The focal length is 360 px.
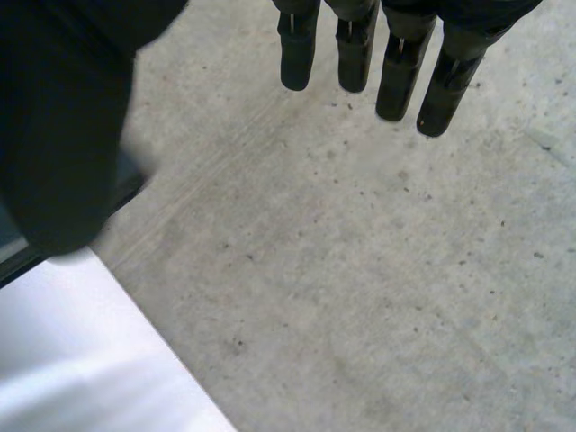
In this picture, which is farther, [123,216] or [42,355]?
[123,216]

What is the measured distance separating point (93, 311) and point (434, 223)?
445 millimetres

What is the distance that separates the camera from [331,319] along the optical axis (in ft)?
1.560

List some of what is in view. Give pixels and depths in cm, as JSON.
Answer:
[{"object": "table", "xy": [80, 359], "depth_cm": 34.2}]

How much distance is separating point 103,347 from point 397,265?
368 millimetres

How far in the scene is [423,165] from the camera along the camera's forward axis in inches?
19.46

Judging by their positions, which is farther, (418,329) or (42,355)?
(418,329)

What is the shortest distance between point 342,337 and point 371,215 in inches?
6.62

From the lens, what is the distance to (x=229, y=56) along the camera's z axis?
0.561 meters

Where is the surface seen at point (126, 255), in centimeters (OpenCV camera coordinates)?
(-23.6, 6.3, 52.7)

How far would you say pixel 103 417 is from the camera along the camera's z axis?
0.314 metres

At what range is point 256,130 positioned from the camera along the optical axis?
0.534 meters

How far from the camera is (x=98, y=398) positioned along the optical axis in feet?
1.067

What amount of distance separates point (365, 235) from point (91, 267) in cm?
38.1

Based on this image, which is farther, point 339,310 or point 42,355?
point 339,310

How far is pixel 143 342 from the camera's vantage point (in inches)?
17.67

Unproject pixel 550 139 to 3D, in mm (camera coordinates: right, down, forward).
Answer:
(362, -101, 478)

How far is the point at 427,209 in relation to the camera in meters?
0.484
